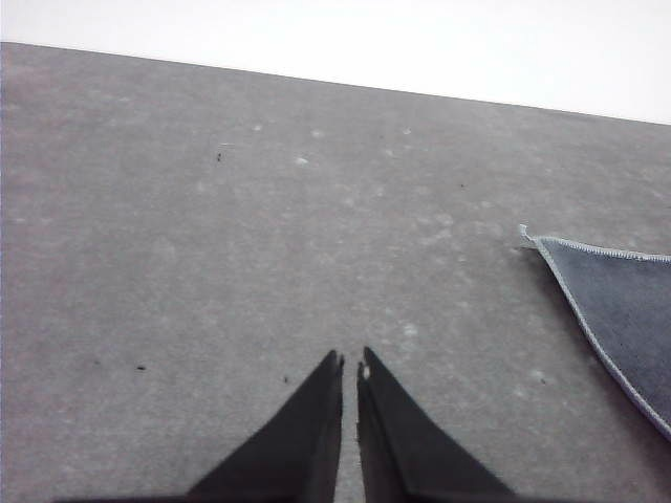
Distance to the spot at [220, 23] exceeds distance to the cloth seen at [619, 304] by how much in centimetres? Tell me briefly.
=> Roughly 28.7 centimeters farther from the camera.
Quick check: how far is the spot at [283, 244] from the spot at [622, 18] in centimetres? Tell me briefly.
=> 63.3 centimeters or so.
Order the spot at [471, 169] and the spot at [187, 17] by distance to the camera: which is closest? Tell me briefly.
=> I'd say the spot at [471, 169].
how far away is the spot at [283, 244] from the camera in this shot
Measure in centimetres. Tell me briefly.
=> The spot at [283, 244] sits about 35.1 centimeters away.
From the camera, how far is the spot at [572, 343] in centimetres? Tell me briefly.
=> That's 31.1 centimeters.
